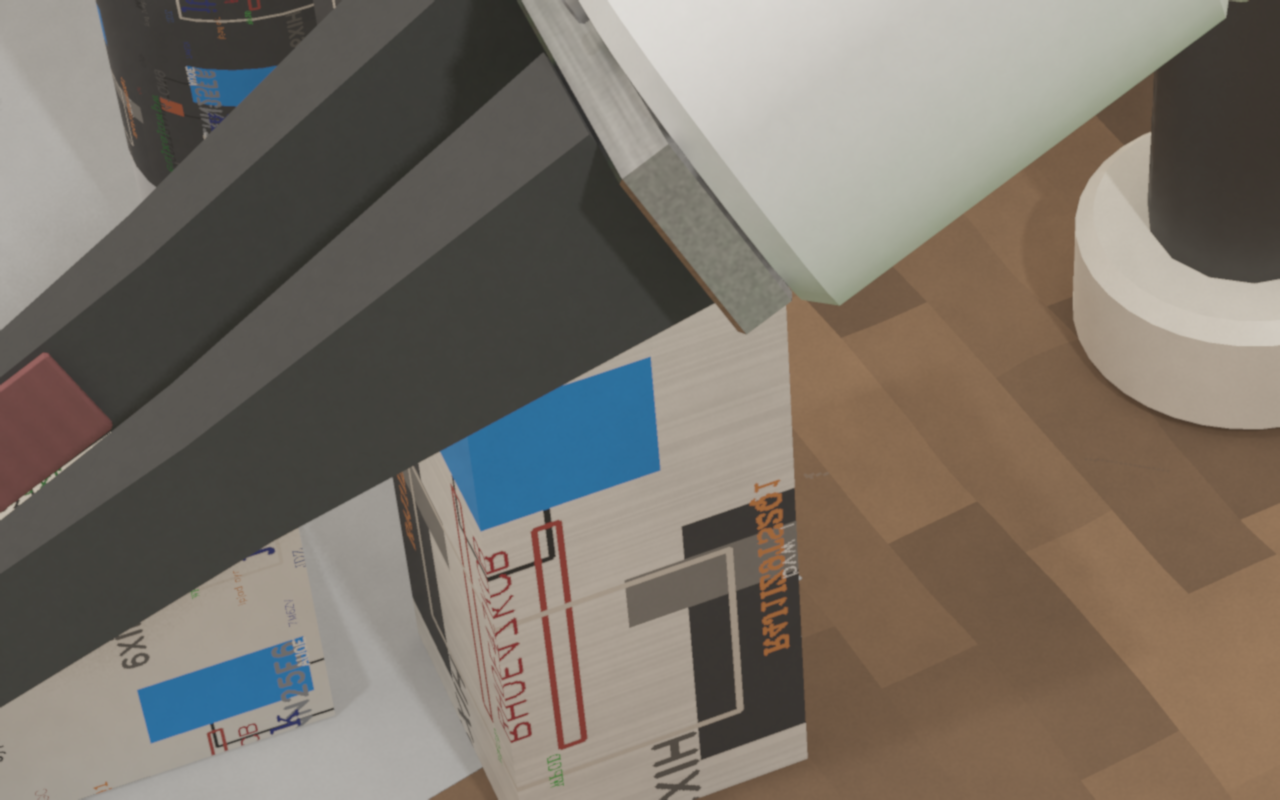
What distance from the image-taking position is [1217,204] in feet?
2.611

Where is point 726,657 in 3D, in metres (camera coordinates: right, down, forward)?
(0.018, 0.053, 0.732)

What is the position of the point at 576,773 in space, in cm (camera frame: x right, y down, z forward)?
(-1.3, 7.8, 73.8)

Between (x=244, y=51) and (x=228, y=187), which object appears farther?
(x=244, y=51)

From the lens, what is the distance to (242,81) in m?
0.808

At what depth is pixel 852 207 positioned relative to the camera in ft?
1.017

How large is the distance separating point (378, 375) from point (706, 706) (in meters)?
0.421

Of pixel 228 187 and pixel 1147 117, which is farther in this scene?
pixel 1147 117

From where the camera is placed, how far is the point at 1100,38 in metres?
0.308

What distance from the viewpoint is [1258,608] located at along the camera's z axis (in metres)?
0.788

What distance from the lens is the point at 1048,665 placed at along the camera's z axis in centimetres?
78.1

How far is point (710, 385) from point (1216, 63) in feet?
0.530

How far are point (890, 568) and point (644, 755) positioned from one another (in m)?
0.090

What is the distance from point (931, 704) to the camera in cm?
77.5

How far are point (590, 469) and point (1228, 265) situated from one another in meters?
0.199

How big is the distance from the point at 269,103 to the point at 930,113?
0.301 feet

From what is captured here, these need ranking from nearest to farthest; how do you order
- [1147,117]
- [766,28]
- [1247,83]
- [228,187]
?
[766,28] < [228,187] < [1247,83] < [1147,117]

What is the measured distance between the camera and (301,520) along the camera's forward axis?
1.095 ft

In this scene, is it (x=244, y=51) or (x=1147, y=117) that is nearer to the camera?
(x=244, y=51)

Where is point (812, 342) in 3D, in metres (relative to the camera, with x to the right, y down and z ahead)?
(0.042, -0.014, 0.855)

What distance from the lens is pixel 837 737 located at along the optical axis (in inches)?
30.34

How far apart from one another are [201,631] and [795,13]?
1.522ft

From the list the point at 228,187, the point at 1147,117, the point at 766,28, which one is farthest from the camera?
the point at 1147,117
